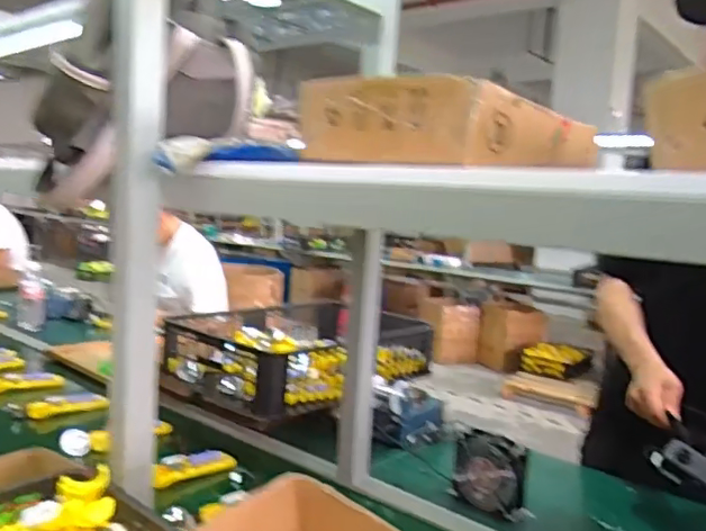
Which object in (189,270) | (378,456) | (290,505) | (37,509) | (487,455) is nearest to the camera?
(290,505)

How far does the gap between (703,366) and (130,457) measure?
101.9cm

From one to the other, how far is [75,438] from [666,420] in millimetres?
1023

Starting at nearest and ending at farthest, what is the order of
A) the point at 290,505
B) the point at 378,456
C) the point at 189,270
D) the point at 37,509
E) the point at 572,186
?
the point at 572,186 → the point at 290,505 → the point at 37,509 → the point at 378,456 → the point at 189,270

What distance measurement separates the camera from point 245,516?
21.88 inches

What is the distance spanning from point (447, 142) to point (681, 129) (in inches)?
7.56

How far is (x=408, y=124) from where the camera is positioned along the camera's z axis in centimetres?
58.5

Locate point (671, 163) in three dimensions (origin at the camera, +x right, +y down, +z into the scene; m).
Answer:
(0.237, -0.076, 0.464)

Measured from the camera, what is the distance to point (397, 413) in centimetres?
126.4

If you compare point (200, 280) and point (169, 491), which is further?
point (200, 280)

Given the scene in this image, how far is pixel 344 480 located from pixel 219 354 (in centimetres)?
35.8

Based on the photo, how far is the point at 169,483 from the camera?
105.5cm

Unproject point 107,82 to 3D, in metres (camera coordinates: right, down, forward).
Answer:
(-0.280, -0.209, 0.714)

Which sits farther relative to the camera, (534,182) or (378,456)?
(378,456)

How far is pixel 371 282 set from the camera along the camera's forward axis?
1.068 m

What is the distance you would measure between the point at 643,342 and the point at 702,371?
0.698 ft

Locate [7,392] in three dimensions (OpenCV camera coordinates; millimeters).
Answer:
(-803, 294, 1452)

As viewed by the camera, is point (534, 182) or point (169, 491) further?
point (169, 491)

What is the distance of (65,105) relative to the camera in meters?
0.738

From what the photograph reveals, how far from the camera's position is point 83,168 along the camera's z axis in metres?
0.733

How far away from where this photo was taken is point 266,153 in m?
0.670

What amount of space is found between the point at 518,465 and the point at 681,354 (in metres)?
0.438

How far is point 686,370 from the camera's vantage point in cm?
120.0
